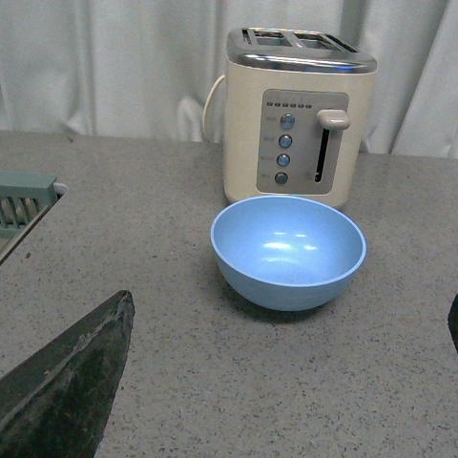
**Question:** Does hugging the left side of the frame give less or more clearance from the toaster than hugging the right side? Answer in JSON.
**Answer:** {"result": "more"}

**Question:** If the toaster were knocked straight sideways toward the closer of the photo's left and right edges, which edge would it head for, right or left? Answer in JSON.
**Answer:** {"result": "right"}

